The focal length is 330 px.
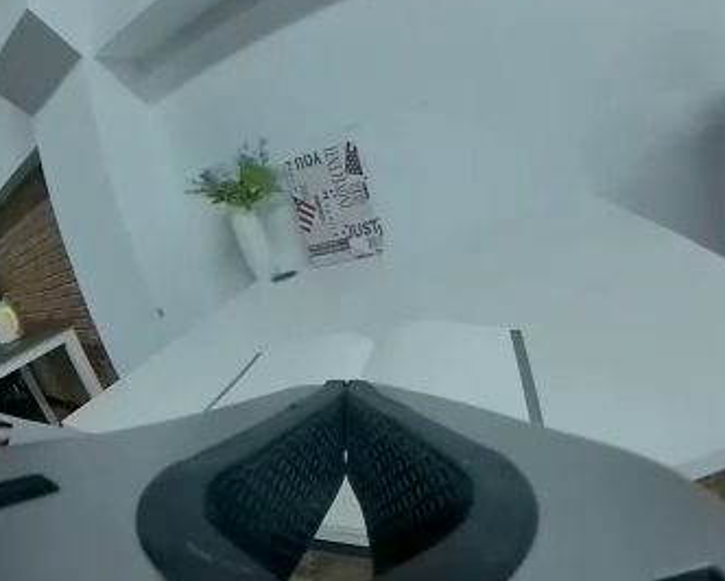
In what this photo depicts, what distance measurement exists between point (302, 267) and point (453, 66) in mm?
559

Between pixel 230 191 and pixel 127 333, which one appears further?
pixel 127 333

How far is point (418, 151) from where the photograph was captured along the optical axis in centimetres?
64.3

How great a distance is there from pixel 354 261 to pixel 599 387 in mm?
559

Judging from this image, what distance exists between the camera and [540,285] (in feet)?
1.249

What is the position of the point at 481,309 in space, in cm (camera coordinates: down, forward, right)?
(2.4, 37.7, 13.7)

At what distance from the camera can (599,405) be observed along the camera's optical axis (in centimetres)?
20.4

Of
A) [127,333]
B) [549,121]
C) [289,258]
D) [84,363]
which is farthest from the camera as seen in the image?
[84,363]

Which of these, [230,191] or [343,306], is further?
[230,191]

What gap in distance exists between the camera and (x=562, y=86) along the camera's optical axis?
515 millimetres

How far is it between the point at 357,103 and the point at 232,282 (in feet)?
1.975

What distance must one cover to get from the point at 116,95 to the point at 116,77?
0.057 metres

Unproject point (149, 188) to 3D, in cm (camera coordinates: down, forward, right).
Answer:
(-26.0, 77.8, -59.0)

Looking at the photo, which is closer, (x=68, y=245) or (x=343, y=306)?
(x=343, y=306)

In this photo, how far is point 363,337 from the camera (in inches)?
15.54

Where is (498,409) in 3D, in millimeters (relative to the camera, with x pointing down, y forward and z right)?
(85, 224, 94)

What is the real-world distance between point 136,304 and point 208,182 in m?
0.434

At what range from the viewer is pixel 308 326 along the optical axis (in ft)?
1.553

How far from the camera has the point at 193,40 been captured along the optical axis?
0.646m

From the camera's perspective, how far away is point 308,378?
0.333 meters

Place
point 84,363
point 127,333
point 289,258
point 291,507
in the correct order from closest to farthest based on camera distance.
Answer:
point 291,507, point 289,258, point 127,333, point 84,363

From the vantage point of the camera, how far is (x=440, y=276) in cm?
50.8

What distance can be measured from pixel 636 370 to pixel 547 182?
50.9cm
